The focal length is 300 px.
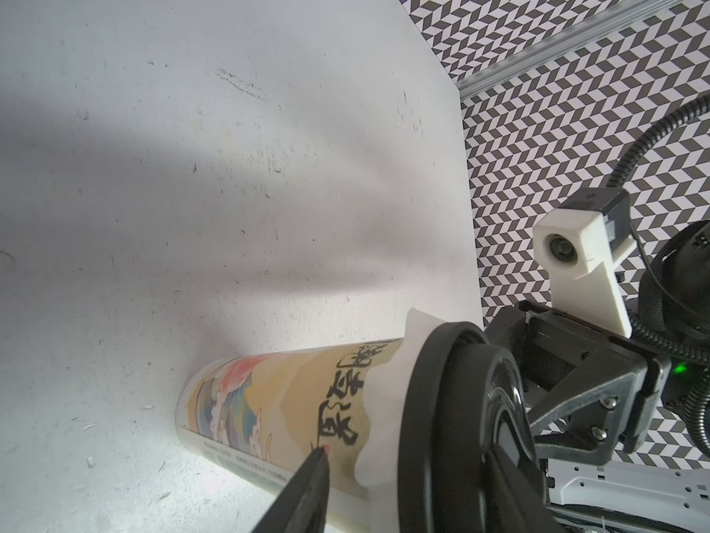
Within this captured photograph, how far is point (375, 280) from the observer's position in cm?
37.4

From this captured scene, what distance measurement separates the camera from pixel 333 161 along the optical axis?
0.34 m

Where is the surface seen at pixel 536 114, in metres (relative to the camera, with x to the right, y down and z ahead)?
(0.432, -0.335, 0.682)

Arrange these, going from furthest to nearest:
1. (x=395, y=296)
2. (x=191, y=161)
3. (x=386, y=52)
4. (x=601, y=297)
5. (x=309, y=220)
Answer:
(x=386, y=52), (x=395, y=296), (x=309, y=220), (x=191, y=161), (x=601, y=297)

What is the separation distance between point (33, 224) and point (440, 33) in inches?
27.93

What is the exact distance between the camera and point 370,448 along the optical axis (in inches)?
3.58

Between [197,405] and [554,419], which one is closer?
[554,419]

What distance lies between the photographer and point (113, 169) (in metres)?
0.19

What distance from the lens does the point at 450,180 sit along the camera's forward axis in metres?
0.67

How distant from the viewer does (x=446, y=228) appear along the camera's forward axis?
61.5cm

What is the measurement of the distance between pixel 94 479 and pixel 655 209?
0.86 metres

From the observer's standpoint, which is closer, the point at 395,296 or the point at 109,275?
the point at 109,275

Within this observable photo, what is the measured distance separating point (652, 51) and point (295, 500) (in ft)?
2.93

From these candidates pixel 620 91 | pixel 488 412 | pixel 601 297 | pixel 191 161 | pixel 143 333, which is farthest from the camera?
pixel 620 91

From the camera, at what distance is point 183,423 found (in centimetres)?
18.3

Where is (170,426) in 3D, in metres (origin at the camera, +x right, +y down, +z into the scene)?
(-0.111, 0.092, 0.189)

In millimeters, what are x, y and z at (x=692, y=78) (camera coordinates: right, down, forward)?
(635, -333, 514)

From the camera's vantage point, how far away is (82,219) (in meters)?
0.17

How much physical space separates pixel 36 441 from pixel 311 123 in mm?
290

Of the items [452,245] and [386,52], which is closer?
[386,52]

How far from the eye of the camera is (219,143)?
0.24 meters

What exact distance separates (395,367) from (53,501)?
0.584ft

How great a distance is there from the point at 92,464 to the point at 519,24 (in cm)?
85.5
